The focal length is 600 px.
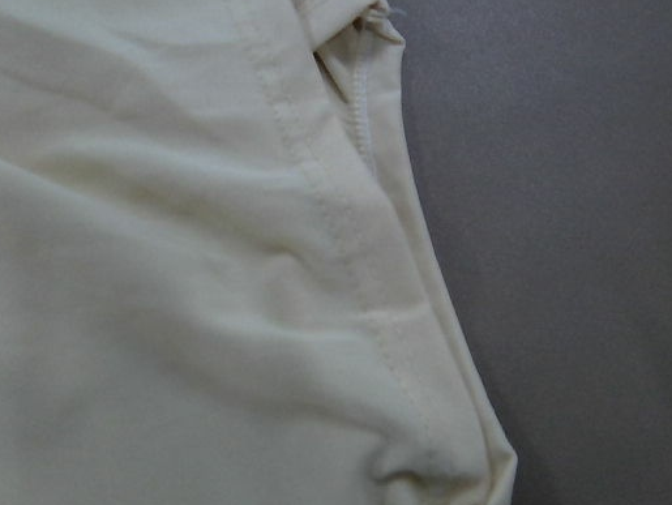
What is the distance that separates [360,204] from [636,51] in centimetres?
10.8

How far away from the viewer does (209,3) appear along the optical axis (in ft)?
0.69

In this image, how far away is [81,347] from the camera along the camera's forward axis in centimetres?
17.6

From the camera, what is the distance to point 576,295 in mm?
176

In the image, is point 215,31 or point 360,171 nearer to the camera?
point 360,171

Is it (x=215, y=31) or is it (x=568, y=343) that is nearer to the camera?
(x=568, y=343)

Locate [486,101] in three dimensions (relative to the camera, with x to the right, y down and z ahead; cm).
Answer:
(5.0, -5.0, 19.7)

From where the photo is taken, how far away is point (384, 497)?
159 mm

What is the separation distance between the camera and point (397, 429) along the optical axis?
0.16 m

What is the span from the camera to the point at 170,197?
184mm

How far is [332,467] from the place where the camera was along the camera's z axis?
0.16 meters

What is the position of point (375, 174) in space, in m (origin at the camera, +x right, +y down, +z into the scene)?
(0.012, -0.025, 0.191)

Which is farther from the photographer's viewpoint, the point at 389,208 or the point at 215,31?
the point at 215,31

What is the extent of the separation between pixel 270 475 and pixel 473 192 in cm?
10.2

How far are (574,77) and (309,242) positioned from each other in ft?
0.34

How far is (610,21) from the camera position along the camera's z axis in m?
0.20

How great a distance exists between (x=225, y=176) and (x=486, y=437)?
4.22 inches

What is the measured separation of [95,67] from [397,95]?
0.320ft

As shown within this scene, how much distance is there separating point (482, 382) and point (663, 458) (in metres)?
0.05

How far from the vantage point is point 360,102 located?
0.20 m

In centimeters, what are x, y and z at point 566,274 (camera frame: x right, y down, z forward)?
(6.9, 0.7, 17.8)
